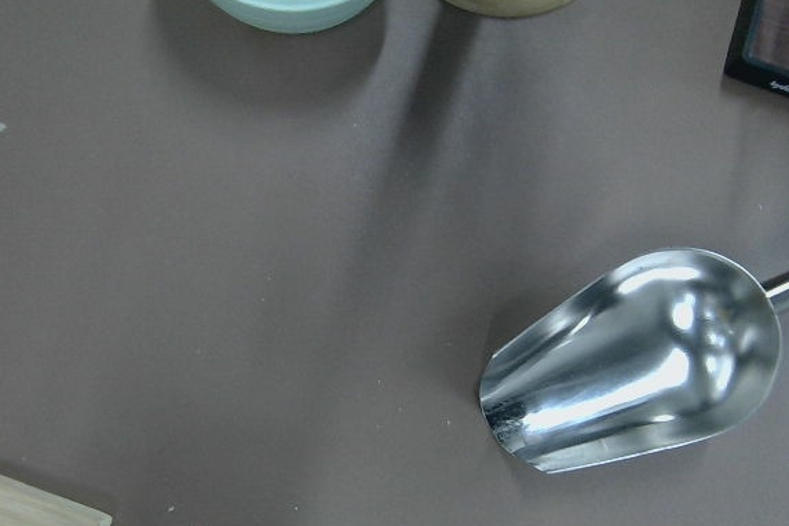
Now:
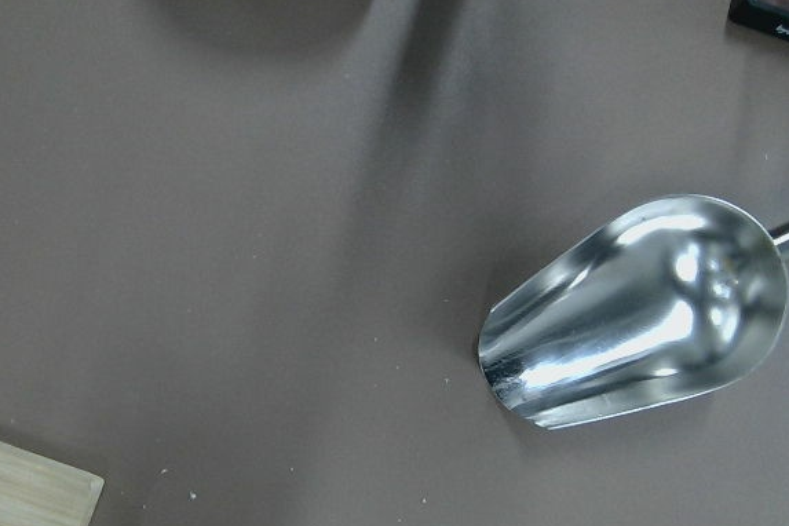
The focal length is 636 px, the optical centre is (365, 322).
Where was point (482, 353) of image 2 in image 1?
[484, 396]
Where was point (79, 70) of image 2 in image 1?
[96, 117]
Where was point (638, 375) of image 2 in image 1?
[636, 420]
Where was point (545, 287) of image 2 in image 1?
[547, 332]
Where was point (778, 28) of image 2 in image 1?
[773, 83]
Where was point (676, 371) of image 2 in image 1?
[673, 417]
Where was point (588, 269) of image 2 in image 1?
[589, 316]
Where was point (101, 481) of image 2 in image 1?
[109, 519]
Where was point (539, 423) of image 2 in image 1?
[538, 467]
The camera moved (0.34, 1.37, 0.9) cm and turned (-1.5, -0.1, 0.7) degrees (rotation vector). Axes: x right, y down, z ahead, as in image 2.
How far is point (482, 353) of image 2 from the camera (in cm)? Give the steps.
Same point in image 1: (484, 396)
Lens distortion: small
Corrected for the turn = (484, 396) rotated by (1.5, 0.1, -0.7) degrees = (486, 378)
Disparity in y = 378 − 353 = 25 px
Pixels from centre = 378 − 322 = 56 px
Depth = (focal length × move down − pixels from centre × move ahead) / disparity = (636 × 1.37 − 56 × 0.9) / 25 = (871.32 − 50.4) / 25 = 820.92 / 25 = 32.8 cm
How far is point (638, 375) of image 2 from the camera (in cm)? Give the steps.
Same point in image 1: (636, 420)
Lens distortion: small
Corrected for the turn = (636, 420) rotated by (1.5, 0.1, -0.7) degrees = (637, 400)
Disparity in y = 400 − 375 = 25 px
Pixels from centre = 400 − 322 = 78 px
Depth = (focal length × move down − pixels from centre × move ahead) / disparity = (636 × 1.37 − 78 × 0.9) / 25 = (871.32 − 70.2) / 25 = 801.12 / 25 = 32.0 cm
